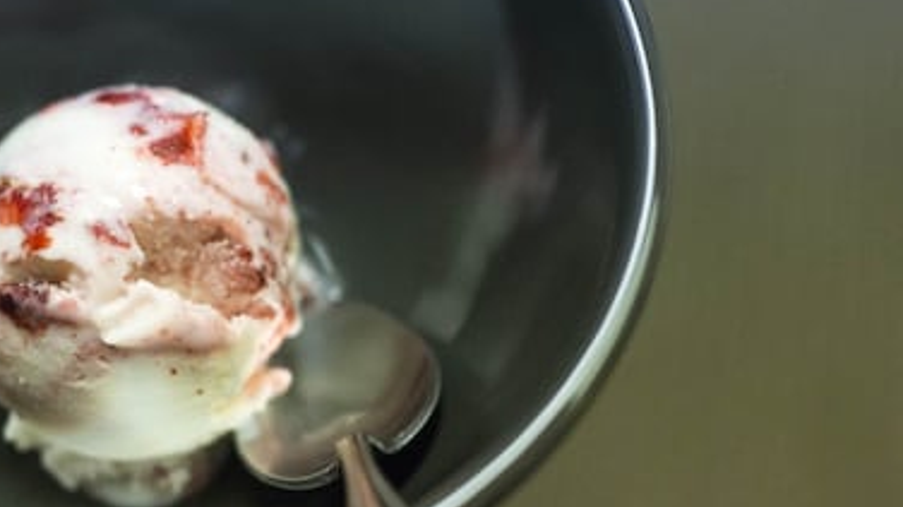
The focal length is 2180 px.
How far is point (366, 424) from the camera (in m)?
0.326
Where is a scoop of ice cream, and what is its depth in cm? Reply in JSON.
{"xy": [126, 284], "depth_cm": 32.7}
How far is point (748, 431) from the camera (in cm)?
40.5
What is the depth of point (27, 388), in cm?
33.4
